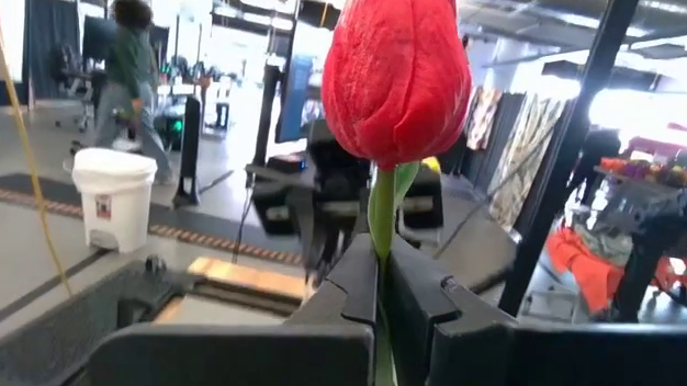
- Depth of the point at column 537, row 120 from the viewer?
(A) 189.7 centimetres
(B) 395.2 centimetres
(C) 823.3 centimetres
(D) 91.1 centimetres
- (B) 395.2 centimetres
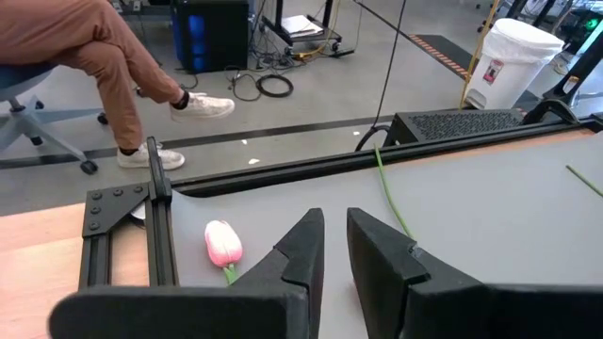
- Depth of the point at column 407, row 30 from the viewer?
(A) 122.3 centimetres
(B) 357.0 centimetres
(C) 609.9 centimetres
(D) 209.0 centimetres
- (B) 357.0 centimetres
